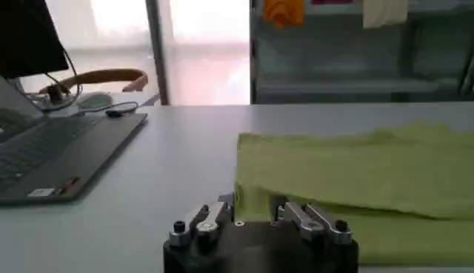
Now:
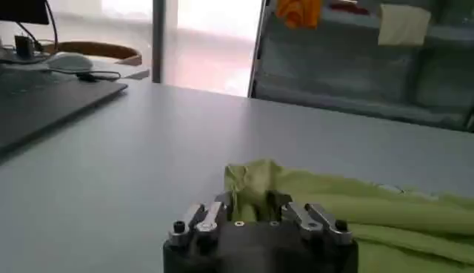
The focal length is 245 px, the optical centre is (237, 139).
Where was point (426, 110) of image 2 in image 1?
[422, 81]
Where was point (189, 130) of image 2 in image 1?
[204, 146]
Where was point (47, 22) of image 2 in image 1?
[67, 67]
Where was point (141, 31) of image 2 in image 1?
[142, 51]
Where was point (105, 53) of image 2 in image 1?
[115, 78]
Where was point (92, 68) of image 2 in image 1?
[113, 102]
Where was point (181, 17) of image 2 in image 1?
[177, 29]
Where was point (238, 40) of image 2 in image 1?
[233, 44]
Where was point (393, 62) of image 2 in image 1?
[385, 39]
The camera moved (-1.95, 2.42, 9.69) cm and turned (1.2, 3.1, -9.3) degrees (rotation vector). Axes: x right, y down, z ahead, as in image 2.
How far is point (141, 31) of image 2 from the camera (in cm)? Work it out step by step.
Match in image 1: (142, 51)
Lens distortion: small
Without the rotation = (142, 51) rotated by (-1.2, -3.1, 9.3) degrees = (143, 40)
Disparity in y = 40 − 31 = 9 px, too small to triangulate
Estimated depth ≈ 170.0 cm
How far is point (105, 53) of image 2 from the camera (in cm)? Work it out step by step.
Match in image 1: (115, 78)
Lens distortion: small
Without the rotation = (115, 78) rotated by (-1.2, -3.1, 9.3) degrees = (110, 61)
Disparity in y = 61 − 53 = 8 px, too small to triangulate
Estimated depth ≈ 165.8 cm
